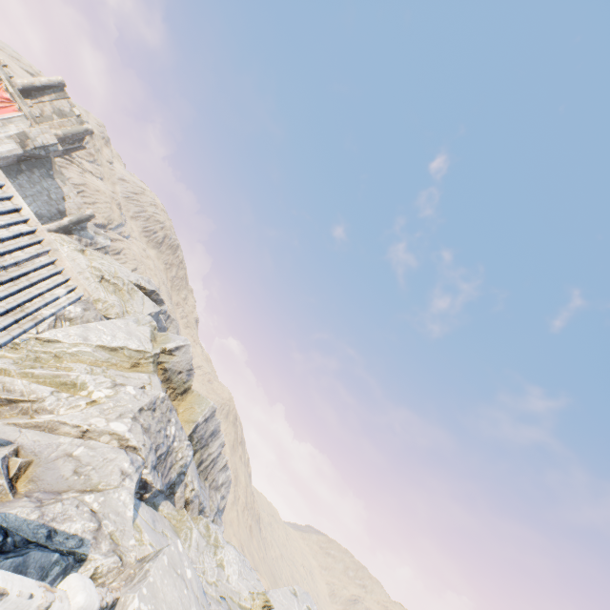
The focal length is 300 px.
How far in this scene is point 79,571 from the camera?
858cm

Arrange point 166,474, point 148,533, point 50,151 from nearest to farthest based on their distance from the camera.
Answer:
point 148,533 → point 166,474 → point 50,151

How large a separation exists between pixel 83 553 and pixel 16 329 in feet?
27.3

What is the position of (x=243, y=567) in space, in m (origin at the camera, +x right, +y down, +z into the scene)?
(-3.40, 14.50, 16.84)

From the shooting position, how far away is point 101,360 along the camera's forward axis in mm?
22469

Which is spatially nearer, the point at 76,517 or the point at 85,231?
the point at 76,517

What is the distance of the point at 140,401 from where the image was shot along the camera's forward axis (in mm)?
16859

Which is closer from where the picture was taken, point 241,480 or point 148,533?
point 148,533

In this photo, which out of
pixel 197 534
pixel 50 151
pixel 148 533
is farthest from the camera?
pixel 50 151

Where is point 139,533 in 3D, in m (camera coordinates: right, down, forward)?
(-6.88, 9.50, 12.69)

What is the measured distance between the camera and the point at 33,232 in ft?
17.0

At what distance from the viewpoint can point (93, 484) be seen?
11266 mm

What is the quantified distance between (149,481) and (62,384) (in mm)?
6714

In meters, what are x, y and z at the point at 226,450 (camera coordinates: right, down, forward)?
(-17.21, 31.81, 66.75)

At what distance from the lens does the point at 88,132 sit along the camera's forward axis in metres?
34.6

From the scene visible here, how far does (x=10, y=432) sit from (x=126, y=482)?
5.01 metres

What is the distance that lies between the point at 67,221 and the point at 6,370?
22528mm

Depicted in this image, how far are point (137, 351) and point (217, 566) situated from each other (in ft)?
52.7

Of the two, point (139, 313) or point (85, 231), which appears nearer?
point (139, 313)

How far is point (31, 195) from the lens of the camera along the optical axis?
30.4 m

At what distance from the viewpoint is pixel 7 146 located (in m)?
26.9

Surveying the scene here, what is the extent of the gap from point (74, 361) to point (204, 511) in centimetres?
1490

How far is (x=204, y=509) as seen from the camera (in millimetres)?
23797
